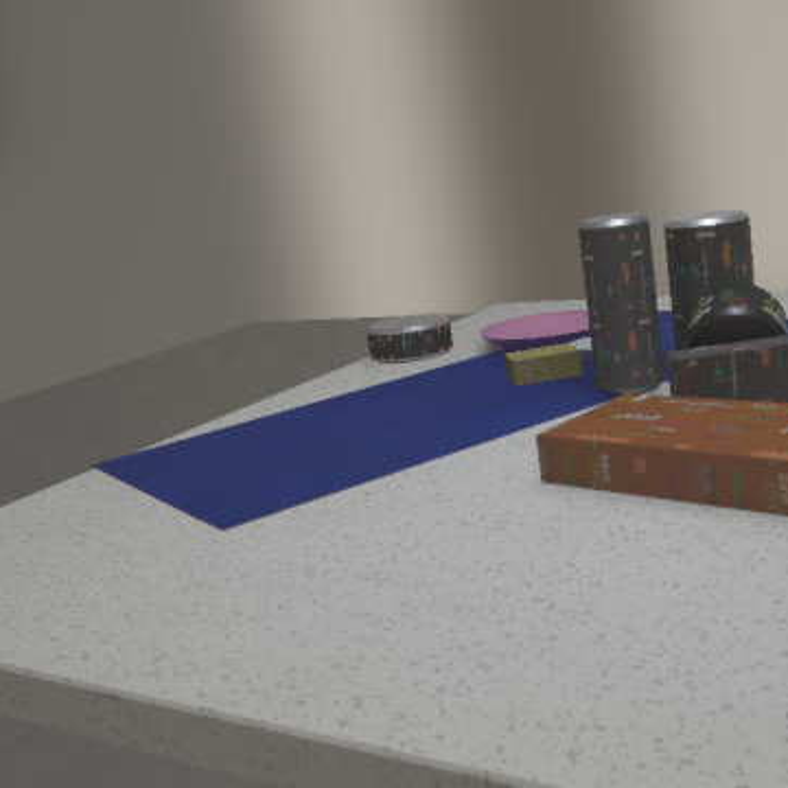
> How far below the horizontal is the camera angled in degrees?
13 deg
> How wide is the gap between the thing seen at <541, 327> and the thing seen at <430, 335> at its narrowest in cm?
3.1 centimeters
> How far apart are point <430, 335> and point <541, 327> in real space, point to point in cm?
12.9 centimeters
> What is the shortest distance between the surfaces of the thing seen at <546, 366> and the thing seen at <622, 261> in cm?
4.6 centimeters
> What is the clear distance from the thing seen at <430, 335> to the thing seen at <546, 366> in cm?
15.6 centimeters
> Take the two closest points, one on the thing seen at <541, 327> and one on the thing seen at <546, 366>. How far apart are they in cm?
7.1 centimeters
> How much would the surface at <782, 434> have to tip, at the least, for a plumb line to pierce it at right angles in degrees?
0 deg
